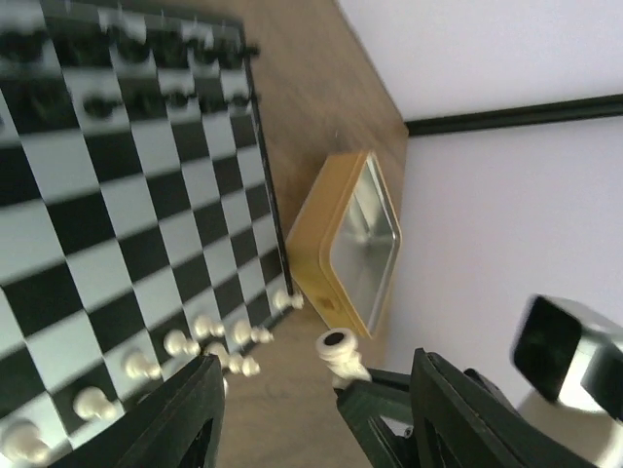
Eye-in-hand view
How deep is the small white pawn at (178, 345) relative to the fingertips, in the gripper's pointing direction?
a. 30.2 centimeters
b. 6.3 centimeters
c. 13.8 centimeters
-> c
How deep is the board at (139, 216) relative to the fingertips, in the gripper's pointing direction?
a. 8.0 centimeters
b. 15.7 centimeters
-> b
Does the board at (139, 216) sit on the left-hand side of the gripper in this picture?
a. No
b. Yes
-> b
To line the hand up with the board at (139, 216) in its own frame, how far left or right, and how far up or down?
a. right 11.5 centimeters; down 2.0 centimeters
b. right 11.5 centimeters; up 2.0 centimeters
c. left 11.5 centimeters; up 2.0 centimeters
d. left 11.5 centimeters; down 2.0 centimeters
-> d
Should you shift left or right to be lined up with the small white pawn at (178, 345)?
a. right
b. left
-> b
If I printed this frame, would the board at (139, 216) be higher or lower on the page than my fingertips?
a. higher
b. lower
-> a
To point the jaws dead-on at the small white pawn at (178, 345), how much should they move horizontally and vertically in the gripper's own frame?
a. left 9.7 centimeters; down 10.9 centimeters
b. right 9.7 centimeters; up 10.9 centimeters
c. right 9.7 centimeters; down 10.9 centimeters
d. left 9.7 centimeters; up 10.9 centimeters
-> a
